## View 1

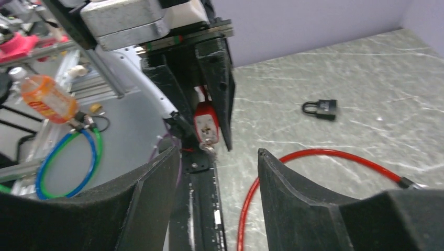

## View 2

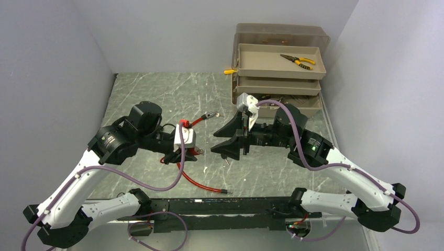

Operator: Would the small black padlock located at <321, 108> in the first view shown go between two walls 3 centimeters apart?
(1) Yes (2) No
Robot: (2)
